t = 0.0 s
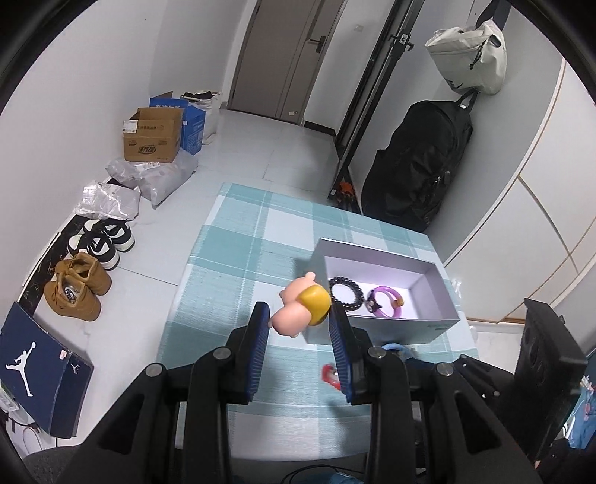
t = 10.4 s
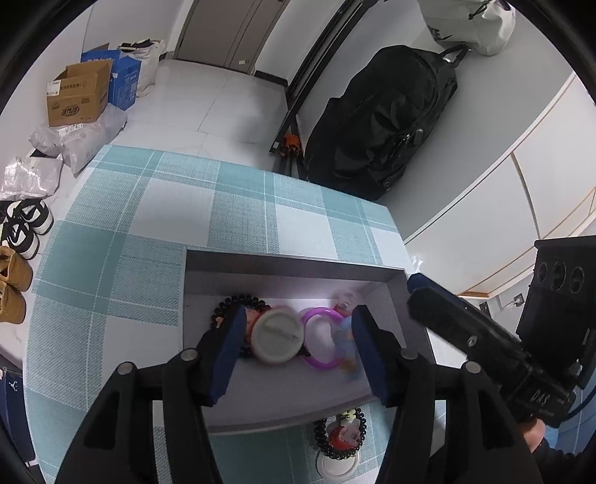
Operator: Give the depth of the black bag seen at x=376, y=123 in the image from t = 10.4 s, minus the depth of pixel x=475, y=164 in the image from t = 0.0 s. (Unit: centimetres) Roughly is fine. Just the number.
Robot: -6
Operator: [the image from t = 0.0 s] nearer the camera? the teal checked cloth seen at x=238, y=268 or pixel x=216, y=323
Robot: pixel x=216, y=323
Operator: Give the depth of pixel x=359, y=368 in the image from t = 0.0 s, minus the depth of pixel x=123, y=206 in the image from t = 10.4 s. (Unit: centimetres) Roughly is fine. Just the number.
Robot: -9
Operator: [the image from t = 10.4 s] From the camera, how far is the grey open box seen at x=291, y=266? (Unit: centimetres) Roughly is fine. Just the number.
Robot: 15
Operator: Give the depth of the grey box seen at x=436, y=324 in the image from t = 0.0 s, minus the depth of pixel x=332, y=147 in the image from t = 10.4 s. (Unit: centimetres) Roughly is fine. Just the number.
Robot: -25
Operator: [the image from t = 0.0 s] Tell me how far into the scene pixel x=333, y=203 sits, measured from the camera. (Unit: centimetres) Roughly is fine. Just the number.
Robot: 126
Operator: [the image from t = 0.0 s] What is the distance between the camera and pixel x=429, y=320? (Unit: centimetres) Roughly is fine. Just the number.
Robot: 21
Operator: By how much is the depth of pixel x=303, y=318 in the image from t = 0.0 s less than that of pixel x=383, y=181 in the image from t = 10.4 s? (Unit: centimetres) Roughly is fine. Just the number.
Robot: 33
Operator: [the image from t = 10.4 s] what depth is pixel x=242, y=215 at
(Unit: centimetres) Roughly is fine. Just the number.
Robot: 23
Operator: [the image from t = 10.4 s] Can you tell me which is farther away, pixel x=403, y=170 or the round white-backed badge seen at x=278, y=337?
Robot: pixel x=403, y=170
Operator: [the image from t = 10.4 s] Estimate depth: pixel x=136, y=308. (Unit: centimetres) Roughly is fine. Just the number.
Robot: 13
